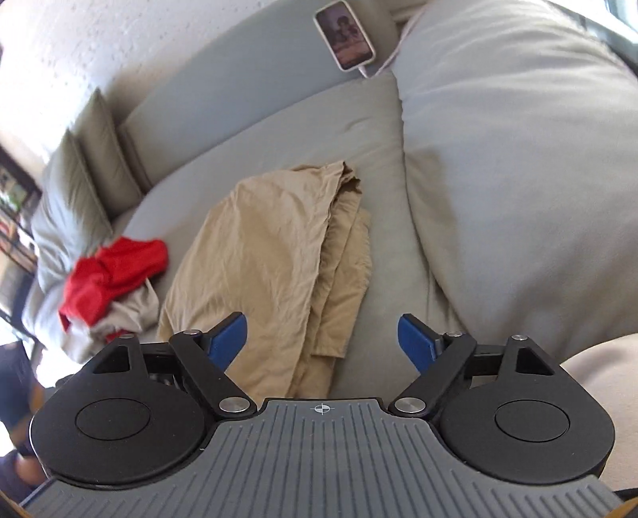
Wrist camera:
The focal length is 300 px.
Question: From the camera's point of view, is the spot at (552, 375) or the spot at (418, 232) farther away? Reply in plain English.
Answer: That's the spot at (418, 232).

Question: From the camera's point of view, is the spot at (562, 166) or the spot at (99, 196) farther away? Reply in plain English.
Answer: That's the spot at (99, 196).

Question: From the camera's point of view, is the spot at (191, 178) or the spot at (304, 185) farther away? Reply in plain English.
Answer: That's the spot at (191, 178).

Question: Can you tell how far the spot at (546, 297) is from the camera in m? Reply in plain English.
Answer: I'd estimate 0.144 m.

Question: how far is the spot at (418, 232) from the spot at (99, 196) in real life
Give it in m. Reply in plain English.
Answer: I'd say 1.101 m.

